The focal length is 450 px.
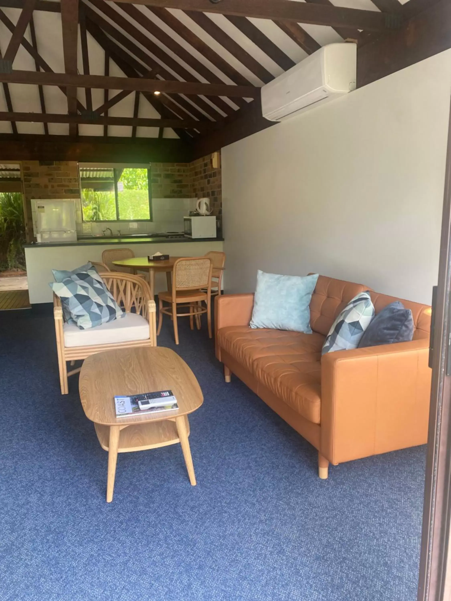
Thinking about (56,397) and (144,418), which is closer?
(144,418)

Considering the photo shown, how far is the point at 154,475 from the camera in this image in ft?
7.70

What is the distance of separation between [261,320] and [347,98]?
6.13ft

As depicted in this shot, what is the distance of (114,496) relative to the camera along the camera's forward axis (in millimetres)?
2180

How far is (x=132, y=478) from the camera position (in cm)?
233

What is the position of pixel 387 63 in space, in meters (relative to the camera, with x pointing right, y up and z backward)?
(1.11, 1.62, -3.10)

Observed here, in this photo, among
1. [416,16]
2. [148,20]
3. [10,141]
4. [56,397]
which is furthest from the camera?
[10,141]

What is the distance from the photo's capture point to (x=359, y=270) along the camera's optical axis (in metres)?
3.55

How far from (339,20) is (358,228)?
1426 mm

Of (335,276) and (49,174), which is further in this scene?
(49,174)

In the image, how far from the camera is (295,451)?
257 cm

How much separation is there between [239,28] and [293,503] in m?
3.93

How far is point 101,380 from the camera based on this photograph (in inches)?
95.6

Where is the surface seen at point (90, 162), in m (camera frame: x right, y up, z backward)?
(-2.41, 2.46, -8.09)

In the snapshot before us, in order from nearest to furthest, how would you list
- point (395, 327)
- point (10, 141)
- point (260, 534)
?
1. point (260, 534)
2. point (395, 327)
3. point (10, 141)

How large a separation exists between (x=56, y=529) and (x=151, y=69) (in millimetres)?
6116

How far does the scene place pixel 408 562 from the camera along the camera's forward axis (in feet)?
5.72

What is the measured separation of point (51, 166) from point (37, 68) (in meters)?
1.90

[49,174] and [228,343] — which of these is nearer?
[228,343]

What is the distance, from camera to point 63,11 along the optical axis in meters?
3.38

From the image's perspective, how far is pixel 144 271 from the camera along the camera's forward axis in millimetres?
6227

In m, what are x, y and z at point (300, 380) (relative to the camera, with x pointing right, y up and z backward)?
(0.40, -0.43, -2.43)

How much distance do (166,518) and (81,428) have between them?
108 centimetres
